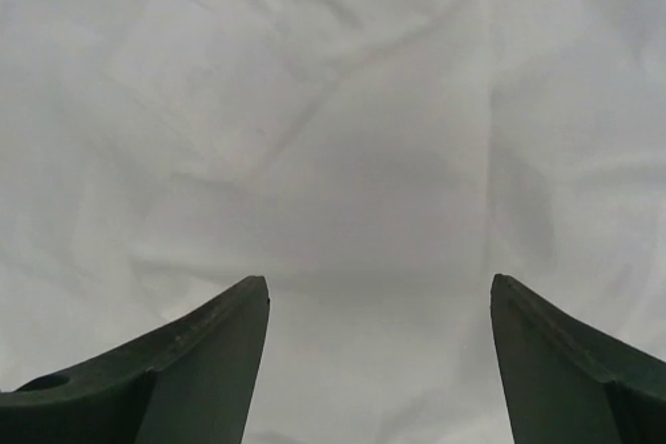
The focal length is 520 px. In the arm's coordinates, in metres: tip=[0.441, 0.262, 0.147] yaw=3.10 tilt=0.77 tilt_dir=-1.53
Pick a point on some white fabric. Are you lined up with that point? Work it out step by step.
White fabric: at (370, 103)
Where the gripper would land, going straight down: (399, 233)
Error right in the picture ≈ -0.015 m
Error up in the picture ≈ 0.066 m
Picture right, in the arm's axes = (cos(yaw), sin(yaw)) = (cos(3.10), sin(3.10)) = (-0.999, 0.042)
Picture up, in the arm's axes = (-sin(yaw), cos(yaw)) = (-0.042, -0.999)
Move = error right × picture right + error up × picture up = -0.015 × (-0.999, 0.042) + 0.066 × (-0.042, -0.999) = (0.012, -0.067) m
Target = tip + move = (0.441, 0.262) + (0.012, -0.067) = (0.453, 0.195) m
Distance to move = √(0.012² + (-0.067)²) = 0.068 m
Lined up (within 0.02 m)? 0.068 ≥ 0.02, so no
